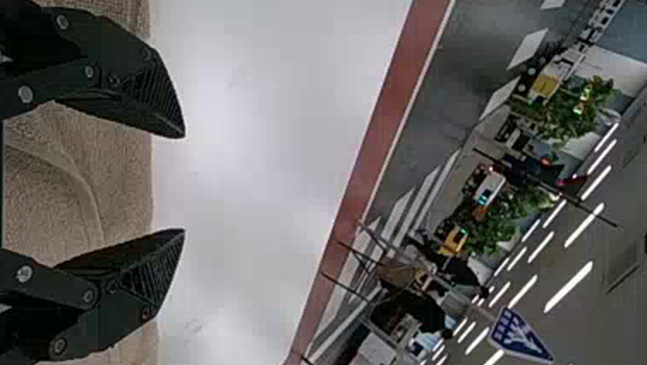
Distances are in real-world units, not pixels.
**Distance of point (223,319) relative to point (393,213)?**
It comes to 463.6 cm.

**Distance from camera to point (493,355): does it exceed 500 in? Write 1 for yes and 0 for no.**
0

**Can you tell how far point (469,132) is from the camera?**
Approximately 631.1 cm.

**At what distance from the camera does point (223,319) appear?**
Its depth is about 53.0 cm.

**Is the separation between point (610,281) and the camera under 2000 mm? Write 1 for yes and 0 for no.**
0

